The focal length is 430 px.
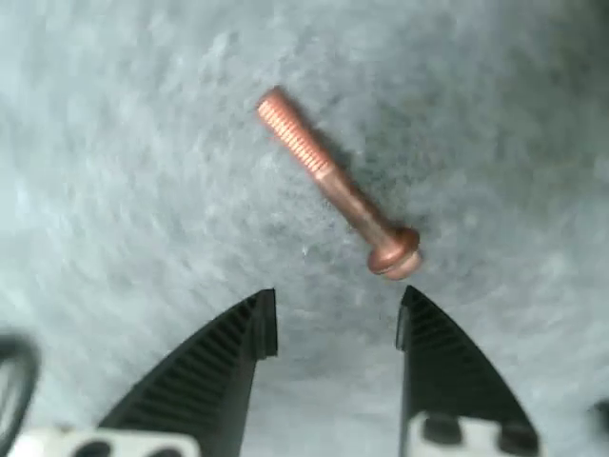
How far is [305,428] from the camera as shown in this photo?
8.78 inches

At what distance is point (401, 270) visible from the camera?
0.498 feet

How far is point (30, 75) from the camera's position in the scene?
0.449 ft

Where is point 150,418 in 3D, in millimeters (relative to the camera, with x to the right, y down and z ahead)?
(-29, 36, 82)

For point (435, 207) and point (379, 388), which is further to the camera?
point (379, 388)

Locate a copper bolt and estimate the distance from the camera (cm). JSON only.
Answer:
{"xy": [333, 185], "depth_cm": 14.2}

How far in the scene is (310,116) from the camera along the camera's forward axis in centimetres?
13.6

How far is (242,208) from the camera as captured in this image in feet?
0.511

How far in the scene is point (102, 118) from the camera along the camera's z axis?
142 mm

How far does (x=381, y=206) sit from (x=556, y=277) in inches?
2.83

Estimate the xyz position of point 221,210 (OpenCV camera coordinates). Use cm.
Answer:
(-3.0, -0.7, 15.7)

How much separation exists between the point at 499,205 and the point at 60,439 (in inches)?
5.40

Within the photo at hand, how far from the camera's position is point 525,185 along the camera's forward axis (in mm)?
141

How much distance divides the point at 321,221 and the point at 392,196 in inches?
1.06

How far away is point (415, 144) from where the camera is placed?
0.451 feet

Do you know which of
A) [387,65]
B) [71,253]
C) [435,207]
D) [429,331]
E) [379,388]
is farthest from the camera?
[379,388]

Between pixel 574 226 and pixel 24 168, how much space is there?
0.638 feet

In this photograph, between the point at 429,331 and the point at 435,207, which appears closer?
the point at 429,331
